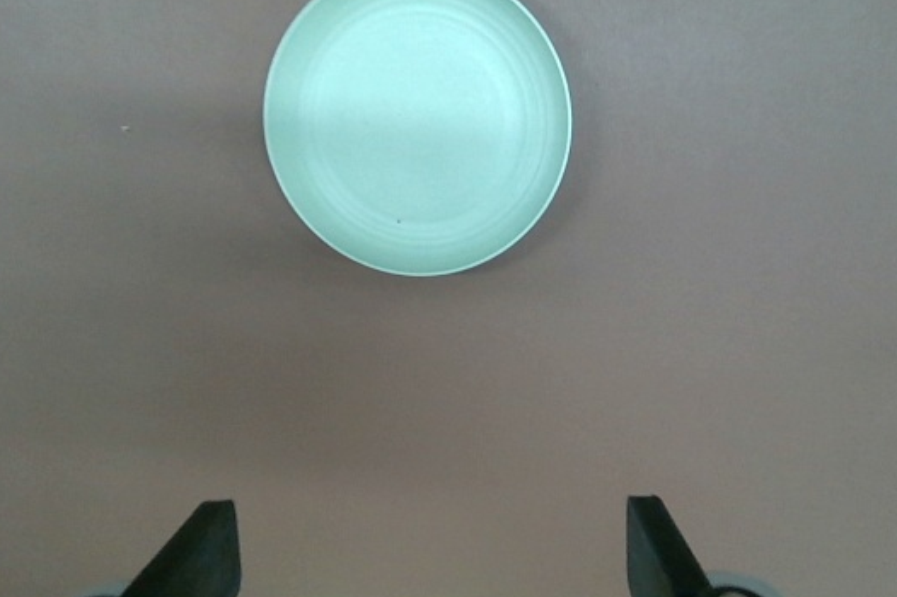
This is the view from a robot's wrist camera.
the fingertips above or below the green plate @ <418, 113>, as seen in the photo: below
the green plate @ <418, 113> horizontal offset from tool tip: left by 3 cm
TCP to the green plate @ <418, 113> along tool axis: 35 cm
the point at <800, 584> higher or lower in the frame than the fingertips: lower
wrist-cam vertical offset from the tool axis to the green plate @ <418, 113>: up by 14 cm
